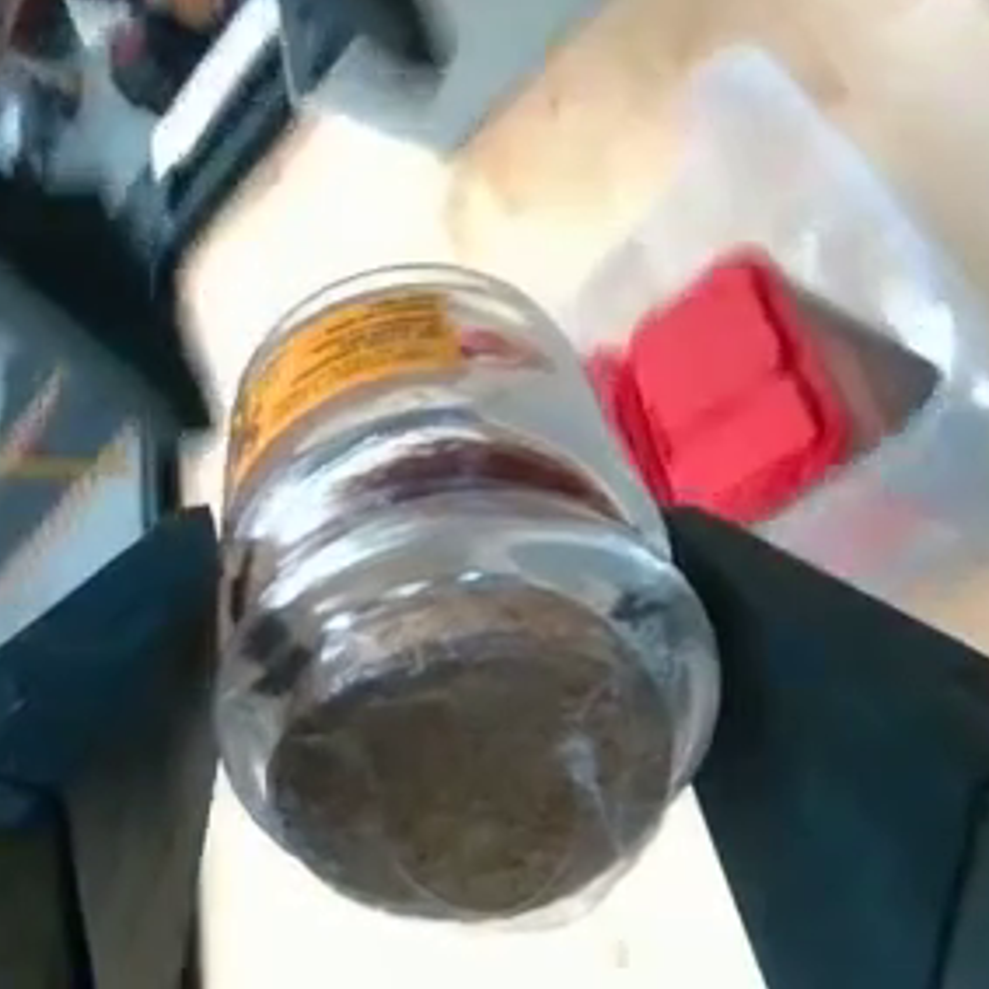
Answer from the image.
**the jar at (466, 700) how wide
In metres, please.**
Roughly 0.035 metres.

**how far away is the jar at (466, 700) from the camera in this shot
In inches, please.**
Roughly 3.0 inches.

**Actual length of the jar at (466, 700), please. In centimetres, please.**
Roughly 6.0 centimetres.

